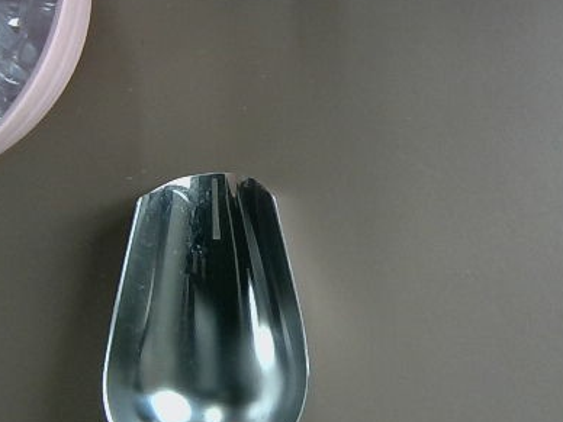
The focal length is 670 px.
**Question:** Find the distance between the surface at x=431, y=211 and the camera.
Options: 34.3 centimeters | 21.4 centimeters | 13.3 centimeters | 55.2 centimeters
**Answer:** 34.3 centimeters

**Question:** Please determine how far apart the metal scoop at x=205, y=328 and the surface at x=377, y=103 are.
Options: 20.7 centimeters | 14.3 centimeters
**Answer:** 14.3 centimeters

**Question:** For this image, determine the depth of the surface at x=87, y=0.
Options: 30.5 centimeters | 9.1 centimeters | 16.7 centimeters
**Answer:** 30.5 centimeters

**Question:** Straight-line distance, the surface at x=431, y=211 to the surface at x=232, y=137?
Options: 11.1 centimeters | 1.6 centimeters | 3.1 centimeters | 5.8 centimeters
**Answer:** 11.1 centimeters

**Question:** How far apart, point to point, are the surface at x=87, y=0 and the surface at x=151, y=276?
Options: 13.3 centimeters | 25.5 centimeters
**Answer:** 13.3 centimeters

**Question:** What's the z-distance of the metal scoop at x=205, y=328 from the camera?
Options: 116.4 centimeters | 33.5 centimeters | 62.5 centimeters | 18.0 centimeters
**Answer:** 33.5 centimeters

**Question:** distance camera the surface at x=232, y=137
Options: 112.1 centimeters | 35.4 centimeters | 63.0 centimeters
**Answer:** 35.4 centimeters

